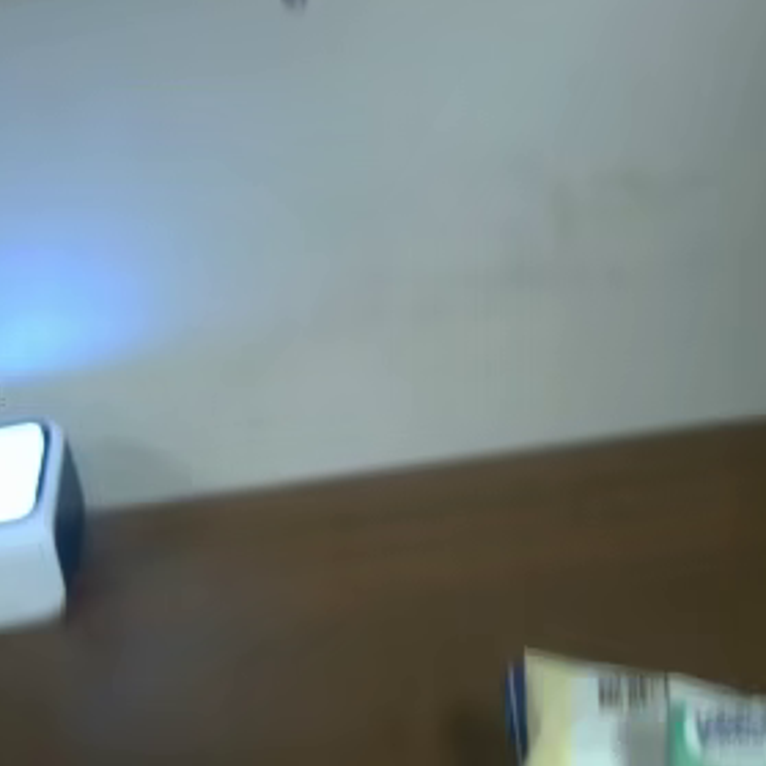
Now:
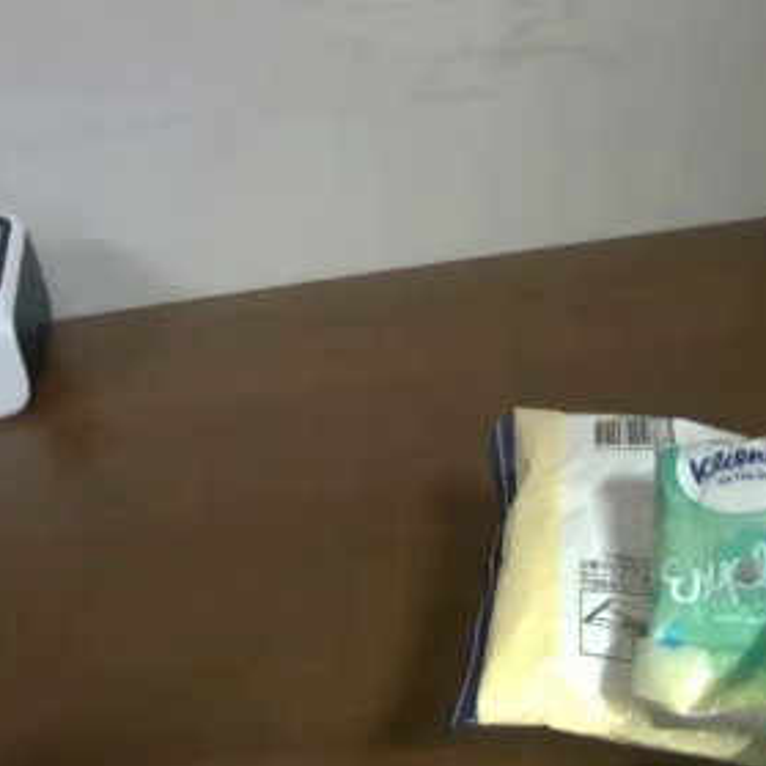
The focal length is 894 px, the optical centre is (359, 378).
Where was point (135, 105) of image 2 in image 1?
[172, 323]
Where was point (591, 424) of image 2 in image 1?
[595, 684]
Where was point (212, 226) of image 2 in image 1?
[239, 428]
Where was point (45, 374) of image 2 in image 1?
[79, 575]
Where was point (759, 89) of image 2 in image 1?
[742, 307]
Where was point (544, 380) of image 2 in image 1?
[554, 595]
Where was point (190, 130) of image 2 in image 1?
[221, 344]
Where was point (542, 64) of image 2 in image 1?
[543, 287]
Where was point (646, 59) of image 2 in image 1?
[637, 282]
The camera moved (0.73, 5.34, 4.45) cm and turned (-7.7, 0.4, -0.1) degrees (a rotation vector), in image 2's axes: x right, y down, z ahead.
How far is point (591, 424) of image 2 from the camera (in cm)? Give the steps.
Same point in image 1: (595, 684)
Lens distortion: small
Without the rotation = (595, 684) rotated by (7.7, -0.4, 0.1) degrees = (580, 555)
Parallax in y = 555 − 424 = 131 px
Pixels from centre = 555 − 378 = 177 px
Depth = (focal length × move down − pixels from centre × move ahead) ÷ parallax = (894 × 5.34 − 177 × 4.45) ÷ 131 = (4773.96 − 787.65) ÷ 131 = 3986.31 ÷ 131 = 30.4 cm
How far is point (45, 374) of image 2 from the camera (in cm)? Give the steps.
Same point in image 1: (79, 575)
Lens distortion: small
Without the rotation = (79, 575) rotated by (7.7, -0.4, 0.1) degrees = (78, 452)
Parallax in y = 452 − 374 = 78 px
Pixels from centre = 452 − 378 = 74 px
Depth = (focal length × move down − pixels from centre × move ahead) ÷ parallax = (894 × 5.34 − 74 × 4.45) ÷ 78 = (4773.96 − 329.3) ÷ 78 = 4444.66 ÷ 78 = 57.0 cm
